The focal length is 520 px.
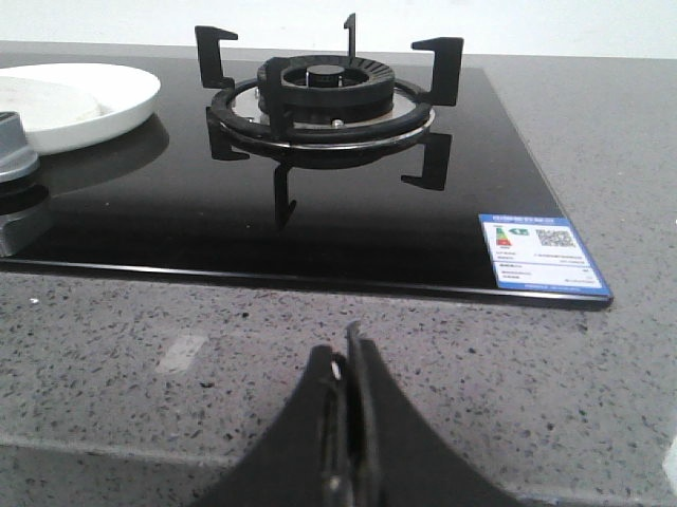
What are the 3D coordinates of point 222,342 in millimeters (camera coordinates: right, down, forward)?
(-44, 40, 204)

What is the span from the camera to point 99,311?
8.66 inches

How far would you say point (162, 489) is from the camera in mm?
153

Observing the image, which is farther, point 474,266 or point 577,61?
point 577,61

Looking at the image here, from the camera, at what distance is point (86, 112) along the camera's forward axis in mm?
370

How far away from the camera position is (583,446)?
16.6 centimetres

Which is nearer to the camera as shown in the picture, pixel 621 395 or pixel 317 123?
pixel 621 395

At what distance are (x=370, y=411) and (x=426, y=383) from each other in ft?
0.362

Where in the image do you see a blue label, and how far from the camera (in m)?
[541,250], 0.250 m

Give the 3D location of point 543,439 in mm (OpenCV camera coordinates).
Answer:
(67, 64, 168)

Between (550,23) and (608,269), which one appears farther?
(550,23)

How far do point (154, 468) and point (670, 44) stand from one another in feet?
2.349

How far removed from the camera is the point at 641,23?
2.016 ft

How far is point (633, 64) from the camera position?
60.5 cm

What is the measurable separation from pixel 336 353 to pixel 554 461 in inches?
3.86

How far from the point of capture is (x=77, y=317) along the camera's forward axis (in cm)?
21.6

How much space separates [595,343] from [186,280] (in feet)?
0.570

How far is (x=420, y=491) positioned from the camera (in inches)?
2.47
